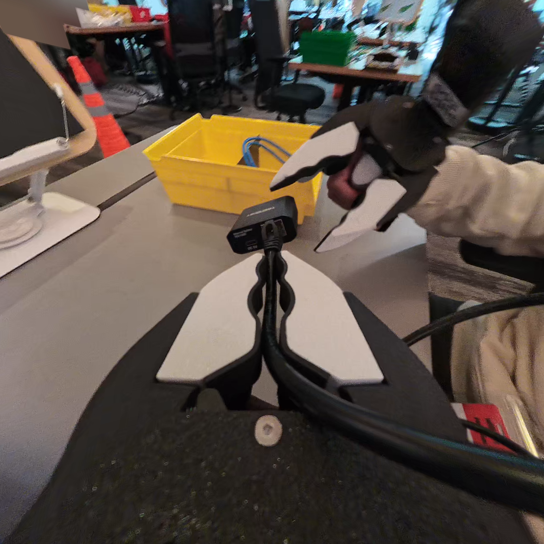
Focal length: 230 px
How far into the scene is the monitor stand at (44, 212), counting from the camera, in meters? 0.423m
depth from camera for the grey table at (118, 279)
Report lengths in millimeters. 330mm
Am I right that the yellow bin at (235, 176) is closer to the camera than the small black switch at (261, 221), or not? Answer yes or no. No
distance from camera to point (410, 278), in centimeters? 34.6cm
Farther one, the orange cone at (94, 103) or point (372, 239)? The orange cone at (94, 103)
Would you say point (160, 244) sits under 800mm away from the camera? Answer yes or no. Yes
